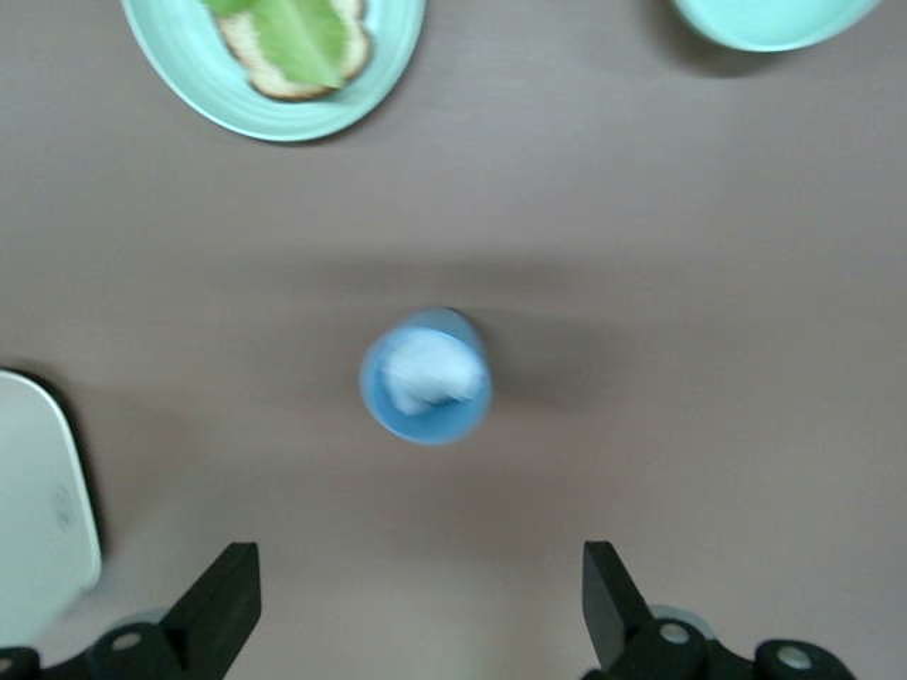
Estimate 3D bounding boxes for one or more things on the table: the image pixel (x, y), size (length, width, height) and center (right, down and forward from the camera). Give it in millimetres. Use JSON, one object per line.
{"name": "blue cup", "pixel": [449, 422], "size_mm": [85, 77, 94], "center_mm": [-15, 18, 402]}

